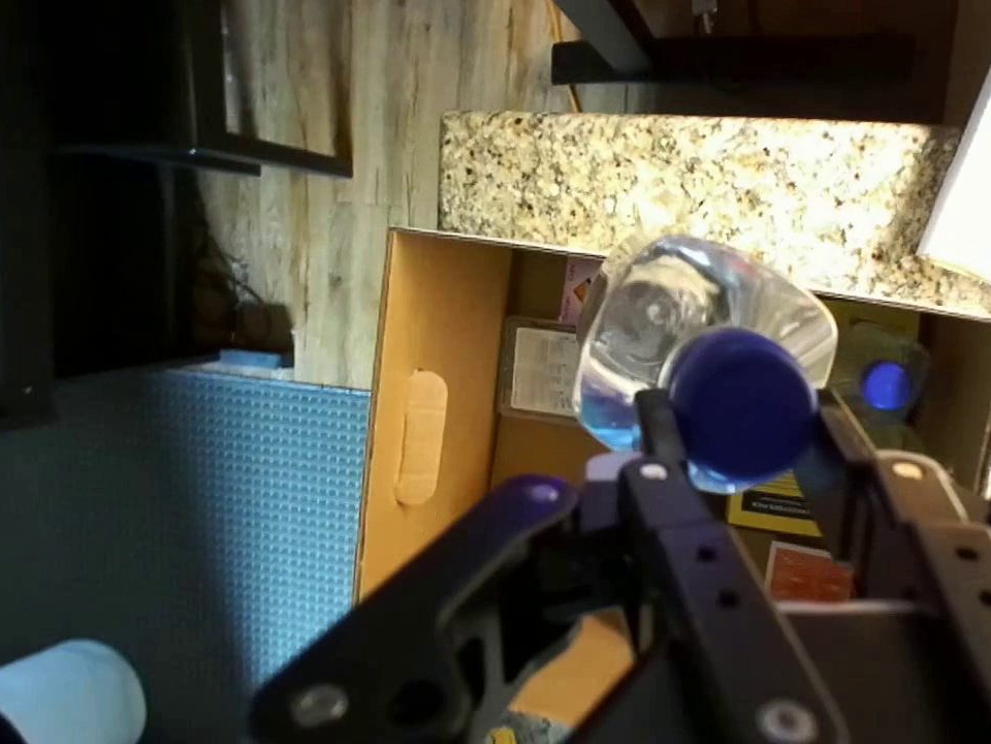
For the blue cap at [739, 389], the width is 1.1 in.
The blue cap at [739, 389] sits 6.1 in from the camera.
